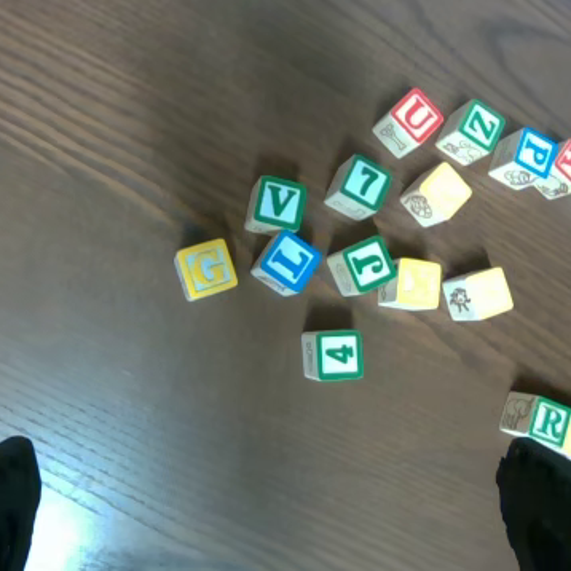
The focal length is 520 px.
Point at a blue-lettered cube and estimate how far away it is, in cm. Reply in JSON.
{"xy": [284, 268], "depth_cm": 32.0}
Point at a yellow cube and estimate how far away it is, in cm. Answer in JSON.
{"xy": [409, 292], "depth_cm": 33.8}
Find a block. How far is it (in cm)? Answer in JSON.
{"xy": [206, 273], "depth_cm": 31.0}
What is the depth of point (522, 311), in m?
0.39
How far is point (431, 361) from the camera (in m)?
0.37
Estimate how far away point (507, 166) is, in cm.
37.3
